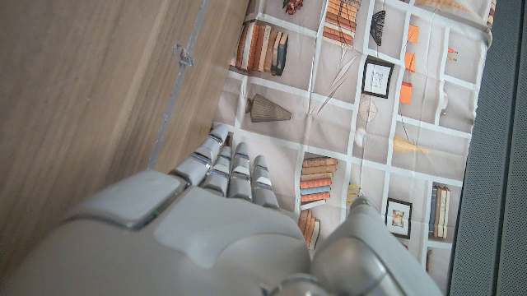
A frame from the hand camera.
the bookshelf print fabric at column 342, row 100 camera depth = 22.5 inches
